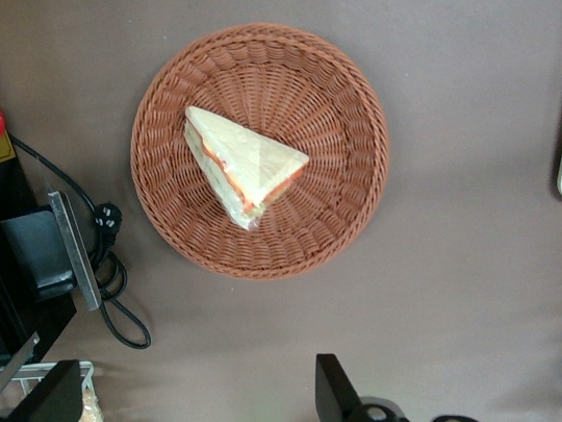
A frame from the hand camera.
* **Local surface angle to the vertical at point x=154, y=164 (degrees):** 28
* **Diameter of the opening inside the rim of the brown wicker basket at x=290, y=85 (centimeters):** 27
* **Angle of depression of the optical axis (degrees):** 71
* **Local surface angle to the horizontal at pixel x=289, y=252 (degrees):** 50
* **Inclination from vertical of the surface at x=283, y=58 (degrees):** 27
